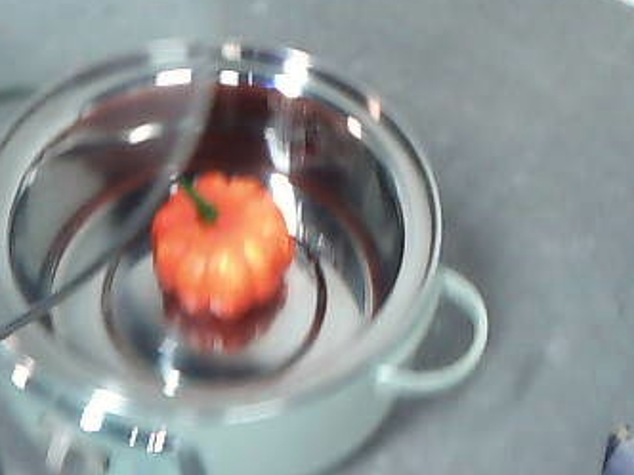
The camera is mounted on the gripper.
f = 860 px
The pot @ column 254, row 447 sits 400 mm from the camera.
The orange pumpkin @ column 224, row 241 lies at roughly 453 mm from the camera.
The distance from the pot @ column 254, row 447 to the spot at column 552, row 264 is 285 mm.
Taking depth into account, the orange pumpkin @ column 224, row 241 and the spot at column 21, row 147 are 118 mm apart.
